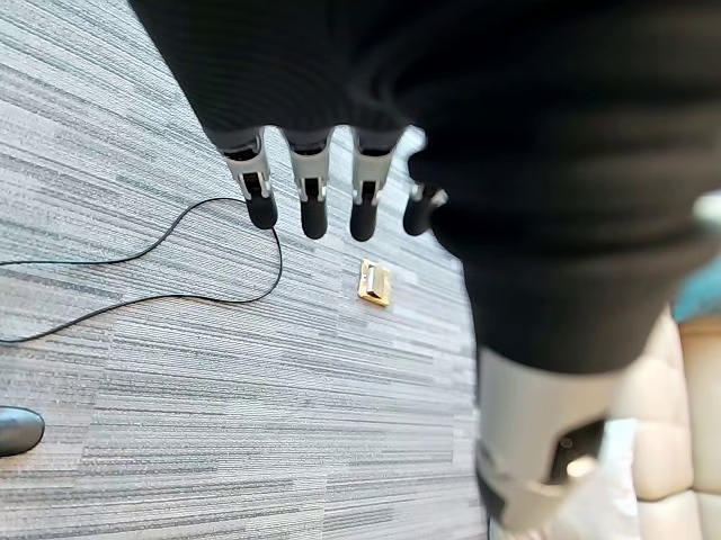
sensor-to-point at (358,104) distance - 8.0 centimetres
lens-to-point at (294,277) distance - 78.0 centimetres
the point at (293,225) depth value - 79.6 centimetres
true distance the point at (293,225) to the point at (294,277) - 11.9 centimetres
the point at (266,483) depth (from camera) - 67.6 centimetres
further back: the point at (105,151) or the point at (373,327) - the point at (373,327)
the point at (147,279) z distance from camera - 59.4 centimetres
